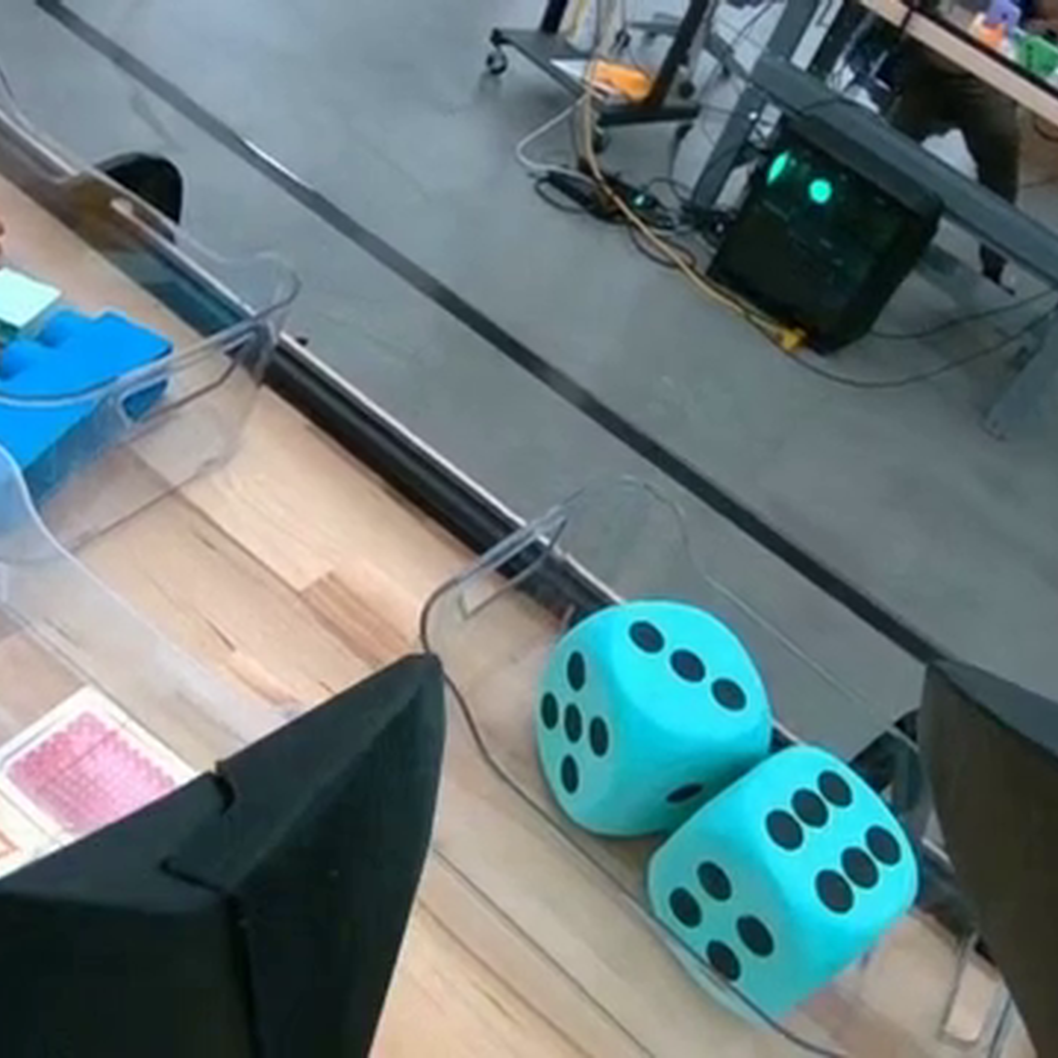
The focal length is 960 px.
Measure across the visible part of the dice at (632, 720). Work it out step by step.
Actual span: about 10.6 cm
Edge pixels: (550, 784), (736, 640)
Span in pixels = sqrt((736 - 550)^2 + (784 - 640)^2) = 235 px
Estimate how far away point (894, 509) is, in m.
2.46
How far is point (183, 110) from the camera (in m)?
2.46
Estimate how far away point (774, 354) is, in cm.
279.6
